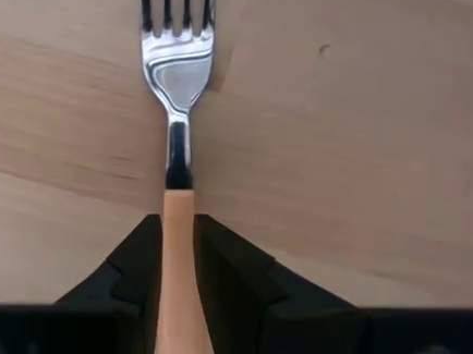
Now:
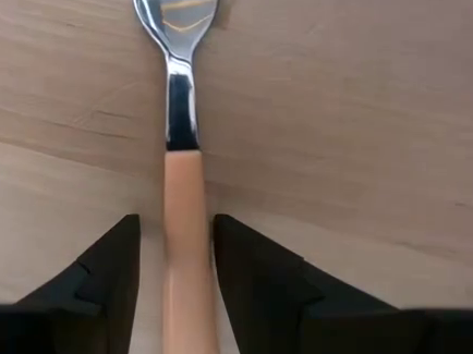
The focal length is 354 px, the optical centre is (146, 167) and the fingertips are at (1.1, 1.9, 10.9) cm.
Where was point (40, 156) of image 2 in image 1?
[62, 192]
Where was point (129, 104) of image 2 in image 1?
[137, 150]
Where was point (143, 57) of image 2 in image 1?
[150, 113]
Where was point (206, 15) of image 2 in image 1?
[202, 79]
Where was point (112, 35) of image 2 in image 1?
[126, 95]
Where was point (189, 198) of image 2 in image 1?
[186, 231]
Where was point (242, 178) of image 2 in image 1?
[235, 215]
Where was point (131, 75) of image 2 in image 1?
[140, 128]
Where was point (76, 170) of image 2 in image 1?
[92, 205]
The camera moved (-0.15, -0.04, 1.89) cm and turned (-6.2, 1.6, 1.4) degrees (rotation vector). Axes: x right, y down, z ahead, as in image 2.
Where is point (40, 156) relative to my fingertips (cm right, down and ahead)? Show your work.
Match in image 1: (62, 192)
Lens distortion: small
Without the rotation = (62, 192) rotated by (6.2, -1.6, -1.4) degrees = (52, 156)
Parallax in x = 52 − 40 = 12 px
Pixels from centre = 52 − 146 = -94 px
Depth = (focal length × move right − pixels from centre × move ahead) / parallax = (354 × (-0.15) − (-94) × 1.89) / 12 = (-53.1 − (-177.66)) / 12 = 124.56 / 12 = 10.4 cm
Right of the camera = (x − centre x) × depth / focal length = (40 − 146) × 10.4 / 354 = -3.1 cm
Down from the camera = (y − centre y) × depth / focal length = (156 − 167) × 10.4 / 354 = -0.3 cm
Offset = (right, down, depth) − fingertips = (-3.1, -0.3, 10.4) − (1.1, 1.9, 10.9) = (-4.2, -2.2, -0.5) cm
Between the fingers? no
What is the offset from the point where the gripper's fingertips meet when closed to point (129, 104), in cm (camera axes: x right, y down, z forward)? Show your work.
Match in image 1: (137, 150)
Lens distortion: small
Without the rotation = (137, 150) rotated by (6.2, -1.6, -1.4) degrees = (126, 112)
Parallax in y = 112 − 104 = 8 px, too small to triangulate
Depth by eye ≈ 9.8 cm
Right of the camera = (x − centre x) × depth / focal length = (129 − 146) × 9.8 / 354 = -0.5 cm
Down from the camera = (y − centre y) × depth / focal length = (104 − 167) × 9.8 / 354 = -1.7 cm
Offset = (right, down, depth) − fingertips = (-0.5, -1.7, 9.8) − (1.1, 1.9, 10.9) = (-1.6, -3.6, -1.1) cm
Between the fingers? no
